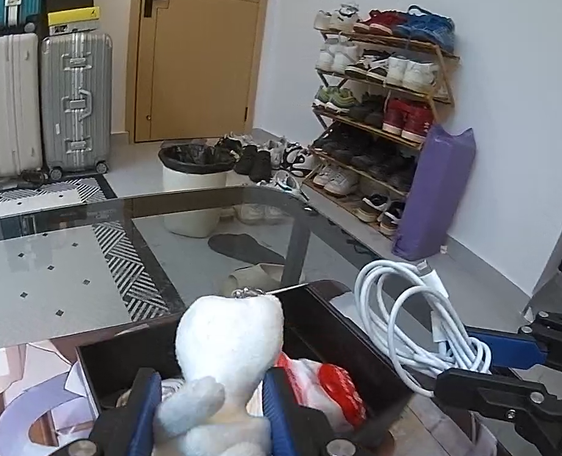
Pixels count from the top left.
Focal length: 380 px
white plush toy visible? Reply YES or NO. YES
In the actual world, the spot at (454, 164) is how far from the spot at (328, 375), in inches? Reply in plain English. I get 53.9 in.
